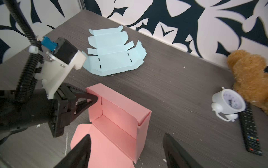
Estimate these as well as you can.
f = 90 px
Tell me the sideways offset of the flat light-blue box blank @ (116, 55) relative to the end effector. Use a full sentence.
With respect to the gripper tips, the lateral displacement of the flat light-blue box blank @ (116, 55) is 6.7 centimetres to the left.
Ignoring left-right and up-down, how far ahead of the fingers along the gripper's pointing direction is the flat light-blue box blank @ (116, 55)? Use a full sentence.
The gripper's remaining advance to be level with the flat light-blue box blank @ (116, 55) is 40.8 centimetres.
